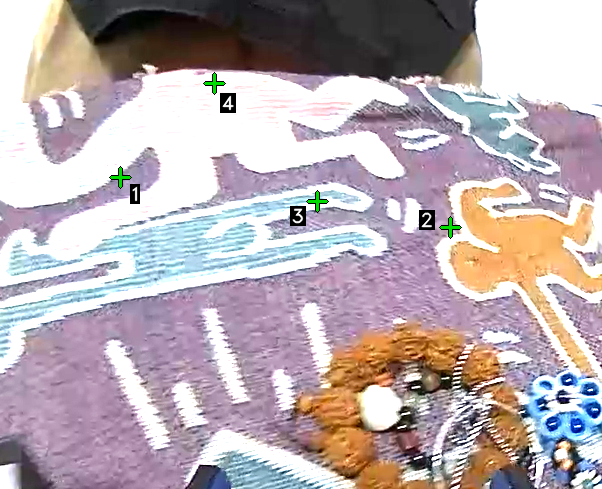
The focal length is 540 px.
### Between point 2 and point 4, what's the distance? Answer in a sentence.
The distance from point 2 to point 4 is 19.5 centimetres.

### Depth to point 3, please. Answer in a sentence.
Point 3 appears at a camera distance of 32.8 centimetres.

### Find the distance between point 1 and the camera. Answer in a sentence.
The z-distance from the camera to point 1 is 32.7 centimetres.

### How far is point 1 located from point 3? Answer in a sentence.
The vector from point 1 to point 3 has a length of 12.5 centimetres.

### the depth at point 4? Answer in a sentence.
The depth of point 4 is 37.8 centimetres.

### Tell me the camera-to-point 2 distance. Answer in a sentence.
The camera sees point 2 at a depth of 32.4 centimetres.

